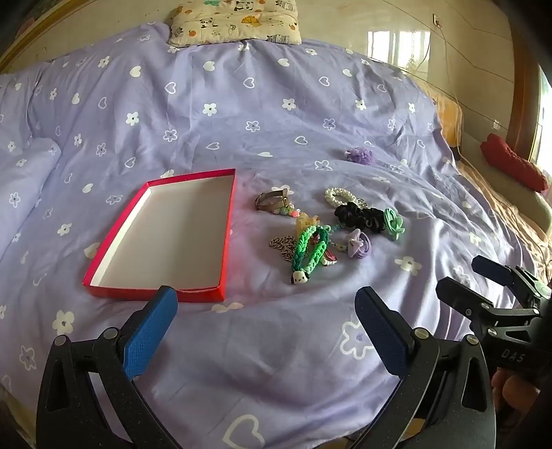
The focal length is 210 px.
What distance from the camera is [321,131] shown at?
605 mm

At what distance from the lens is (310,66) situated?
21.45 inches

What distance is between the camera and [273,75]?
55.0 cm

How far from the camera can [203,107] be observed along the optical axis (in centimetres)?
53.4

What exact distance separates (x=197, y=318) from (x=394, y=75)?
1032mm

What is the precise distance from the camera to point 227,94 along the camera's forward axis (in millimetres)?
548

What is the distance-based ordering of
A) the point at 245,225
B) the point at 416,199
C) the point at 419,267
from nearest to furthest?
the point at 419,267
the point at 245,225
the point at 416,199

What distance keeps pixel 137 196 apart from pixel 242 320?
0.35 m

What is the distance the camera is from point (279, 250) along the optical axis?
0.29 metres

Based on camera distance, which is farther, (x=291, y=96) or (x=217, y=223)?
(x=291, y=96)

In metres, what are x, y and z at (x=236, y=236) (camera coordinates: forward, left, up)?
(0.308, 0.043, -0.013)

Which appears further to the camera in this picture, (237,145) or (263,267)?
(237,145)

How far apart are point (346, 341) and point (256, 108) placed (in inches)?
24.98

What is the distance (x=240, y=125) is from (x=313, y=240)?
0.45 m

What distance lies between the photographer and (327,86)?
560mm

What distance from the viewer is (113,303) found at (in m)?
0.21

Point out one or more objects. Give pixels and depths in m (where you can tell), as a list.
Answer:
- red cloth (514,165)
- panda-print pillow (234,20)
- lilac clip (358,245): 0.257 m
- pearl bracelet (340,197)
- purple scrunchie (361,155): 0.487 m
- mint hair tie (393,222)

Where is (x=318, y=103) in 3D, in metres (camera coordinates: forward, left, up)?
(0.575, -0.164, 0.390)
